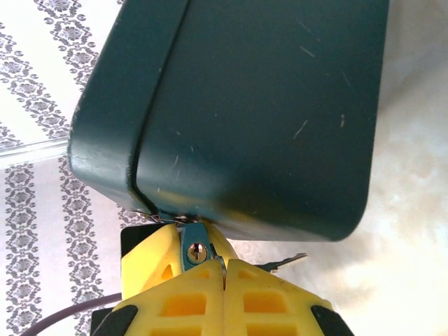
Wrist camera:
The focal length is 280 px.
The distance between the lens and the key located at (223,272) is 8.1 cm.
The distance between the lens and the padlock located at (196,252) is 11.2 cm.
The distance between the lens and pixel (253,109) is 7.2 cm.
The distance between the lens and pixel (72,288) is 65.1 cm.
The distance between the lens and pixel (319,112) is 7.6 cm.
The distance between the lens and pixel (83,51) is 56.8 cm.
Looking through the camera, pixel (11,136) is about 71.4 cm away.
